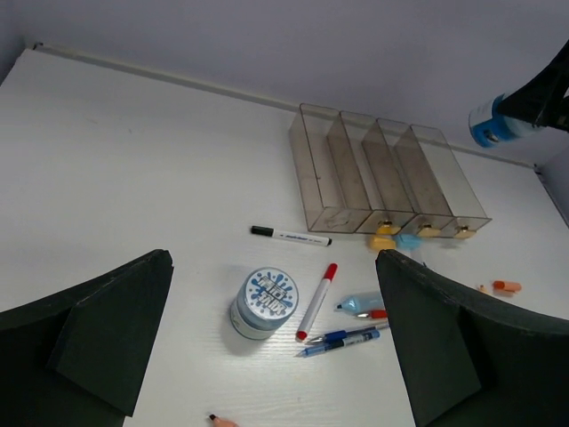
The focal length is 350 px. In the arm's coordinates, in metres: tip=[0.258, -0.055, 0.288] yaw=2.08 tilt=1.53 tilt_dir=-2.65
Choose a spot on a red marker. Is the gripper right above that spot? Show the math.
Red marker: pixel (316, 302)
Spot straight below the gripper: (199, 386)
Offset right in the picture ≈ 0.136 m
Offset up in the picture ≈ 0.108 m
Picture right, in the arm's axes = (cos(yaw), sin(yaw)) = (cos(2.08), sin(2.08)) = (-0.487, 0.873)
Picture up, in the arm's axes = (-sin(yaw), cos(yaw)) = (-0.873, -0.487)
Move = offset right · picture right + offset up · picture up = 0.136 · (-0.487, 0.873) + 0.108 · (-0.873, -0.487) = (-0.161, 0.066) m
Target = tip + move = (0.258, -0.055) + (-0.161, 0.066) = (0.097, 0.011) m
Length of the move = √((-0.161)² + 0.066²) = 0.174 m
Lined up (within 0.02 m)? 0.174 ≥ 0.02, so no
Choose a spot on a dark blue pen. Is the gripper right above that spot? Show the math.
Dark blue pen: pixel (336, 335)
Spot straight below the gripper: (199, 386)
Offset right in the picture ≈ 0.160 m
Offset up in the picture ≈ 0.067 m
Picture right, in the arm's axes = (cos(yaw), sin(yaw)) = (cos(2.08), sin(2.08)) = (-0.487, 0.873)
Picture up, in the arm's axes = (-sin(yaw), cos(yaw)) = (-0.873, -0.487)
Move = offset right · picture right + offset up · picture up = 0.160 · (-0.487, 0.873) + 0.067 · (-0.873, -0.487) = (-0.136, 0.107) m
Target = tip + move = (0.258, -0.055) + (-0.136, 0.107) = (0.122, 0.052) m
Length of the move = √((-0.136)² + 0.107²) = 0.173 m
Lined up (within 0.02 m)? 0.173 ≥ 0.02, so no
